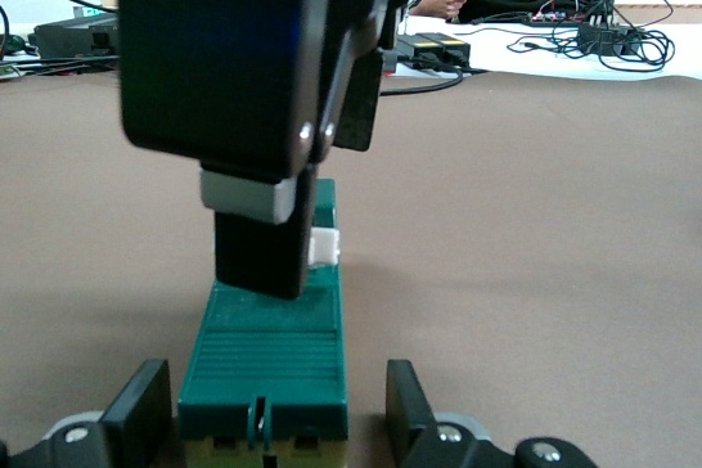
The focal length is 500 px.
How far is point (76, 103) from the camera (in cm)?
51.6
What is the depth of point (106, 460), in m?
0.100
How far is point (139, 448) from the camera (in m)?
0.129
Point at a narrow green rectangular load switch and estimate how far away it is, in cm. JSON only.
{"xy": [264, 399], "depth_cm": 12.7}
